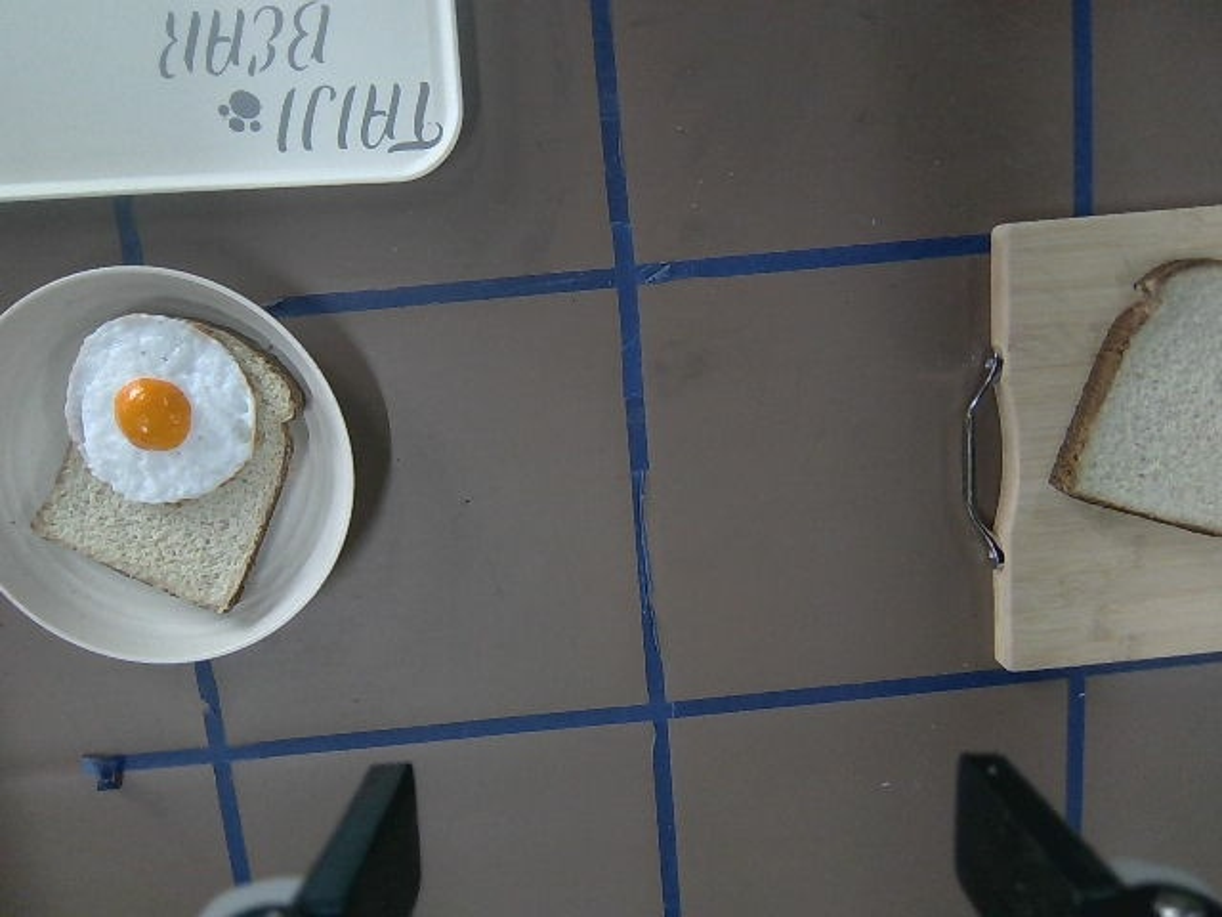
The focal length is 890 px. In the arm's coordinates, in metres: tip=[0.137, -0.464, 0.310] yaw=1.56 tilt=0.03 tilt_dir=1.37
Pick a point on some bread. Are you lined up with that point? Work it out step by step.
Bread: pixel (193, 549)
Where the gripper would land: (619, 499)
Gap right in the image ≈ -0.217 m
Gap up in the image ≈ -0.016 m
Image right, in the arm's axes = (cos(yaw), sin(yaw)) = (cos(1.56), sin(1.56)) = (0.011, 1.000)
Image up, in the arm's axes = (-sin(yaw), cos(yaw)) = (-1.000, 0.011)
Move = gap right · image right + gap up · image up = -0.217 · (0.011, 1.000) + (-0.016) · (-1.000, 0.011) = (0.014, -0.217) m
New position = tip + move = (0.137, -0.464) + (0.014, -0.217) = (0.151, -0.681) m
Length of the move = √(0.014² + (-0.217)²) = 0.217 m
Lined up (within 0.02 m)? 0.217 ≥ 0.02, so no
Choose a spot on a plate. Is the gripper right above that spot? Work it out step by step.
Plate: pixel (86, 602)
Where the gripper would land: (619, 499)
Gap right in the image ≈ -0.278 m
Gap up in the image ≈ -0.045 m
Image right, in the arm's axes = (cos(yaw), sin(yaw)) = (cos(1.56), sin(1.56)) = (0.011, 1.000)
Image up, in the arm's axes = (-sin(yaw), cos(yaw)) = (-1.000, 0.011)
Move = gap right · image right + gap up · image up = -0.278 · (0.011, 1.000) + (-0.045) · (-1.000, 0.011) = (0.042, -0.278) m
New position = tip + move = (0.137, -0.464) + (0.042, -0.278) = (0.179, -0.742) m
Length of the move = √(0.042² + (-0.278)²) = 0.281 m
Lined up (within 0.02 m)? 0.281 ≥ 0.02, so no
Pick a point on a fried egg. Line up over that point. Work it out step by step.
Fried egg: pixel (159, 409)
Where the gripper would land: (619, 499)
Gap right in the image ≈ -0.221 m
Gap up in the image ≈ 0.056 m
Image right, in the arm's axes = (cos(yaw), sin(yaw)) = (cos(1.56), sin(1.56)) = (0.011, 1.000)
Image up, in the arm's axes = (-sin(yaw), cos(yaw)) = (-1.000, 0.011)
Move = gap right · image right + gap up · image up = -0.221 · (0.011, 1.000) + 0.056 · (-1.000, 0.011) = (-0.058, -0.220) m
New position = tip + move = (0.137, -0.464) + (-0.058, -0.220) = (0.079, -0.684) m
Length of the move = √((-0.058)² + (-0.220)²) = 0.228 m
Lined up before the move (within 0.02 m)? 0.228 ≥ 0.02, so no
